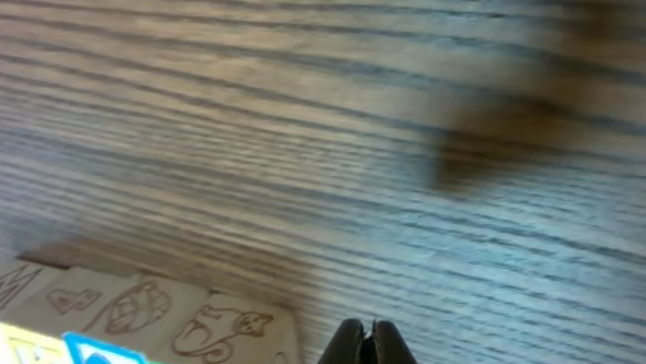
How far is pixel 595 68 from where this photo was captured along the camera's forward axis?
88 millimetres

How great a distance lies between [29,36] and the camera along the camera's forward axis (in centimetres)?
14.3

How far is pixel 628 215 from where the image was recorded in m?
0.097

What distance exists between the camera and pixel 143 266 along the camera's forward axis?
16.9cm

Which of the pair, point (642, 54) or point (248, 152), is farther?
point (248, 152)

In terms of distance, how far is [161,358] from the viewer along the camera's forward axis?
137mm

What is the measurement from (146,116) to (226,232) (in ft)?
0.129

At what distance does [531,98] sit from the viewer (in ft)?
0.311

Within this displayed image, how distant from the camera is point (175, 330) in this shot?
0.480ft

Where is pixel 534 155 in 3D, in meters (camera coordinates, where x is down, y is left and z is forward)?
(-0.006, -0.045, 0.100)

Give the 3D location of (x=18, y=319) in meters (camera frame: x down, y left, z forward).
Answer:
(0.043, 0.095, 0.162)

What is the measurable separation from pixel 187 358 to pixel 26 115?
0.091m

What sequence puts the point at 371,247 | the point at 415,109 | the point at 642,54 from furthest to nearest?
the point at 371,247 > the point at 415,109 > the point at 642,54

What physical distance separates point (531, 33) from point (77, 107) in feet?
0.414

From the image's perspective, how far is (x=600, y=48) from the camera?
3.38 inches

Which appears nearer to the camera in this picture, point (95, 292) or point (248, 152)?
point (248, 152)

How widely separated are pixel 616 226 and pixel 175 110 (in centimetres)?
11.1

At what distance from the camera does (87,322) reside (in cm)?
15.4

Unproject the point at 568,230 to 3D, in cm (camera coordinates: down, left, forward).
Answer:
(1.1, -5.4, 10.4)

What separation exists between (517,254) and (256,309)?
0.080 m

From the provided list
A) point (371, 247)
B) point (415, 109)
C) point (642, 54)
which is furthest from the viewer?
point (371, 247)

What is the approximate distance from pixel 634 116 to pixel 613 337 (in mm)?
55

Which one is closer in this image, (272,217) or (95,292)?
(272,217)
